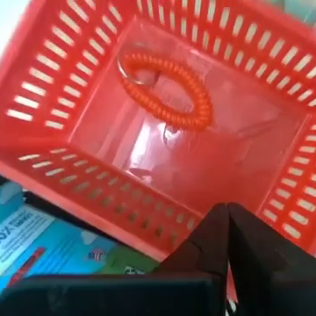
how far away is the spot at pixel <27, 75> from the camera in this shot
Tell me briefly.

The camera is 0.139 meters from the spot at pixel <27, 75>.

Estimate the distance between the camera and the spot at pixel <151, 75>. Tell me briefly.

Roughly 0.172 meters.

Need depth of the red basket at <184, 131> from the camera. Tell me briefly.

Maybe 0.170 meters.

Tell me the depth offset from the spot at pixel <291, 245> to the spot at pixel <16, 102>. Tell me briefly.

0.076 meters farther.

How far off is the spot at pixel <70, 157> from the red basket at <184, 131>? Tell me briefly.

Around 0.065 meters, point to point.

